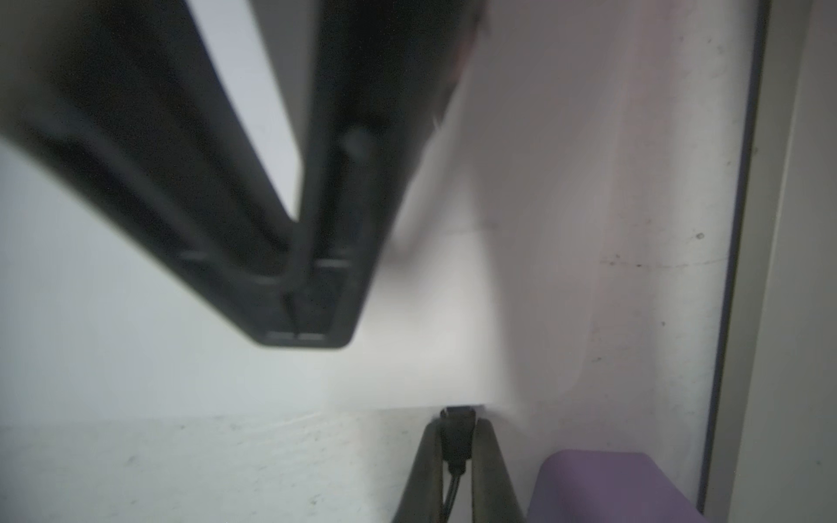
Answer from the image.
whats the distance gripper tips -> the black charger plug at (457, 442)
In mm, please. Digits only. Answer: 12
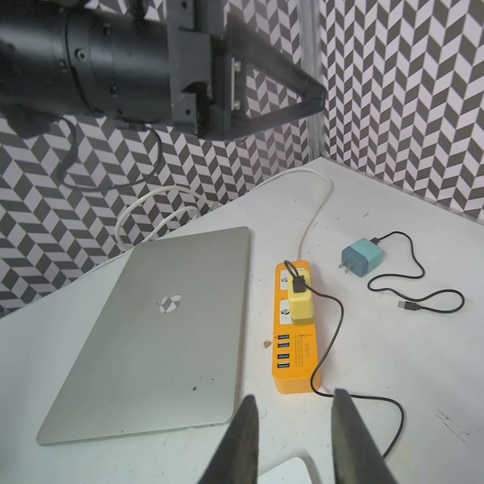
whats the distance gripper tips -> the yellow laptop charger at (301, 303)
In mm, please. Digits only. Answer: 227
